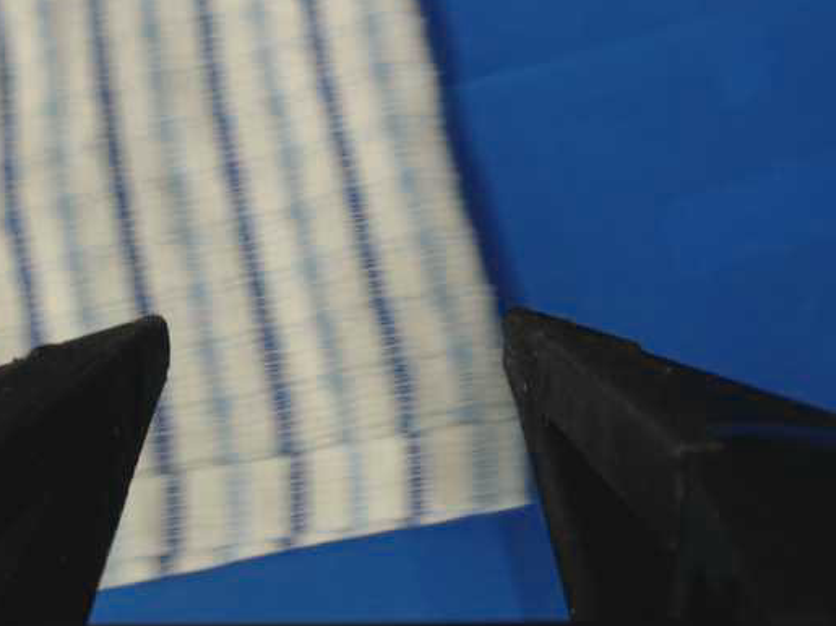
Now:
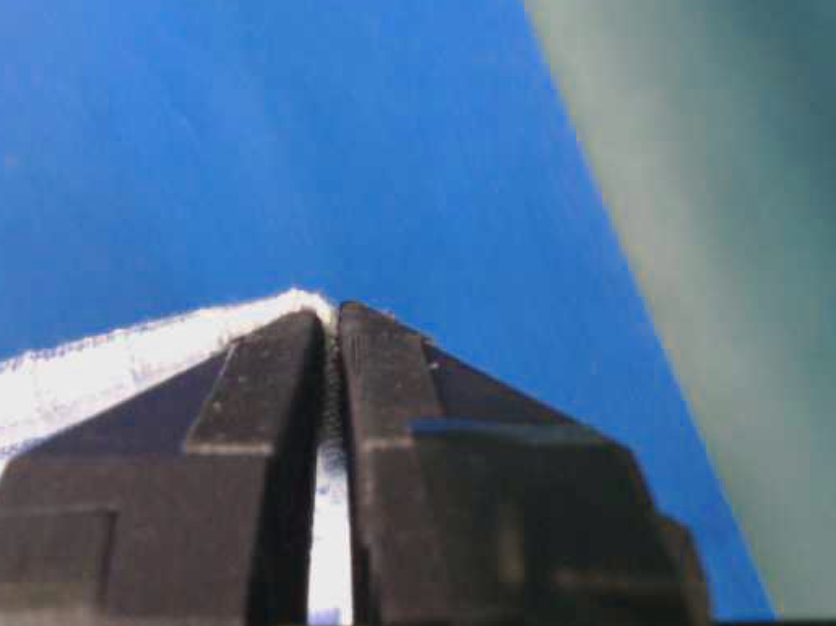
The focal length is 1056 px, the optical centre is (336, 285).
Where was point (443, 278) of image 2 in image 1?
out of view
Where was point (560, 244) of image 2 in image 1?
out of view
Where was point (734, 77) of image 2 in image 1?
out of view
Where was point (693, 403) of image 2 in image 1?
out of view
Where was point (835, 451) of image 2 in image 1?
out of view
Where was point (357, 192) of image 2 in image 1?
out of view
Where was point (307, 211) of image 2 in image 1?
out of view
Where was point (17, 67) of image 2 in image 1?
out of view
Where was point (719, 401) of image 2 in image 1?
out of view
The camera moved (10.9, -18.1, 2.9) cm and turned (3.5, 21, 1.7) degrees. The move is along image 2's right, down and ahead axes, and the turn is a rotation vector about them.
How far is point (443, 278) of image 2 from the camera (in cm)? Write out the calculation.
Same point in image 1: out of view, so can't triangulate
Estimated depth ≈ 30.0 cm
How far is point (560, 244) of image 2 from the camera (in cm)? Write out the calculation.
Same point in image 1: out of view, so can't triangulate
Estimated depth ≈ 31.0 cm
